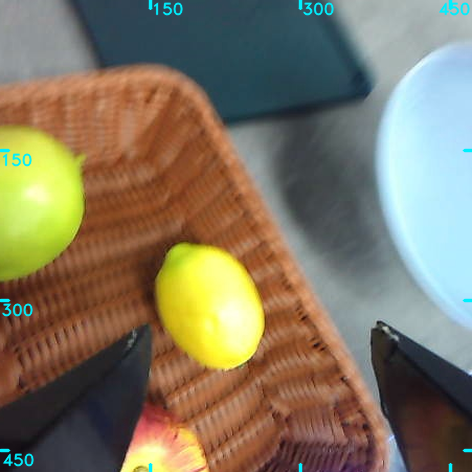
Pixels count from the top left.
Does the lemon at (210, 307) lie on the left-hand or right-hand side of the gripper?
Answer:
Left
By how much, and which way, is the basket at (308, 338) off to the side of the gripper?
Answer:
2.8 cm to the right
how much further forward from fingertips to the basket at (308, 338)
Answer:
14.3 cm
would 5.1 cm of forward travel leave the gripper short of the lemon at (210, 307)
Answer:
Yes
